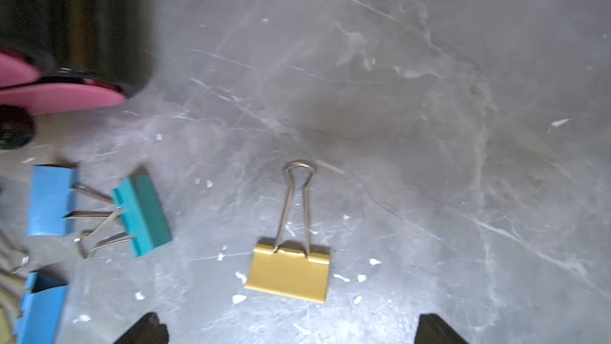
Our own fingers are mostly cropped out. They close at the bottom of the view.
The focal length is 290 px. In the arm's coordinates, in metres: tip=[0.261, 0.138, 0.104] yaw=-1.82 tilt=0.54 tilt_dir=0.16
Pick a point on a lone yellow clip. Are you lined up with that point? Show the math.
Lone yellow clip: at (288, 273)
Where the gripper would land: (320, 251)
Error right in the picture ≈ -0.019 m
Error up in the picture ≈ -0.013 m
Picture right, in the arm's axes = (cos(yaw), sin(yaw)) = (cos(-1.82), sin(-1.82)) = (-0.247, -0.969)
Picture up, in the arm's axes = (-sin(yaw), cos(yaw)) = (0.969, -0.247)
Move = error right × picture right + error up × picture up = -0.019 × (-0.247, -0.969) + (-0.013) × (0.969, -0.247) = (-0.008, 0.022) m
Goal = tip + move = (0.261, 0.138) + (-0.008, 0.022) = (0.253, 0.160) m
Distance to move = √((-0.008)² + 0.022²) = 0.023 m
Lined up (within 0.02 m)? 0.023 ≥ 0.02, so no
